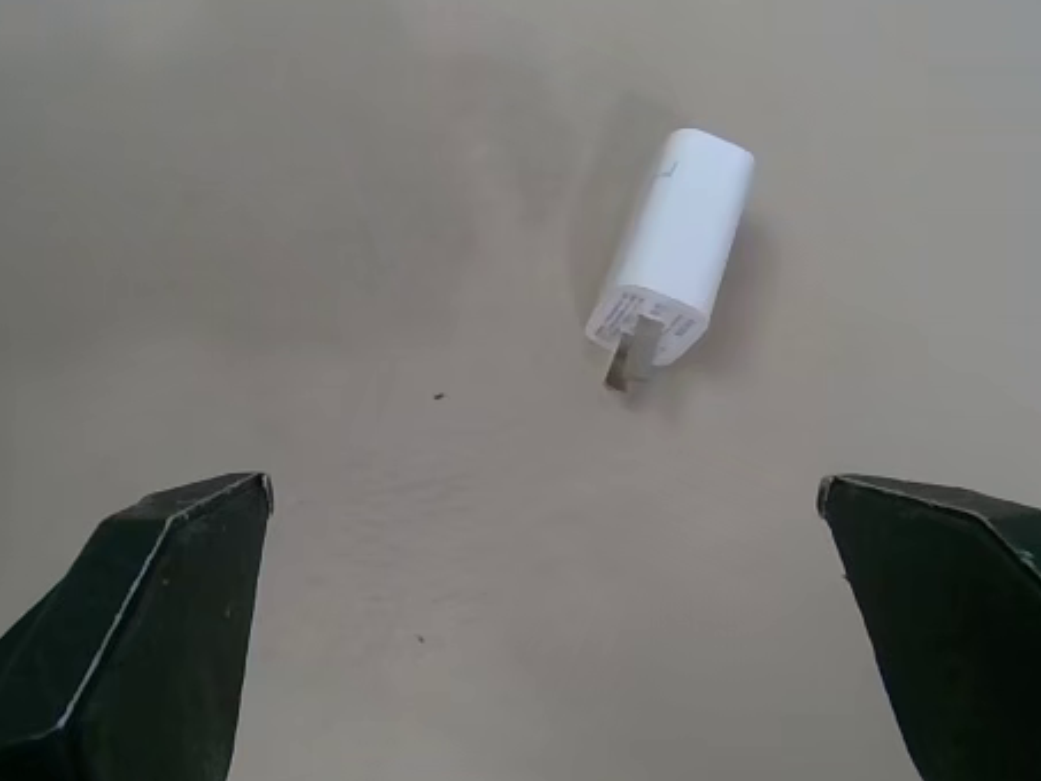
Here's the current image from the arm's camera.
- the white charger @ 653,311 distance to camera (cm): 22.3
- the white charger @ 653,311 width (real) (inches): 1.0
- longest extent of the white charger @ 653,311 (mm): 69
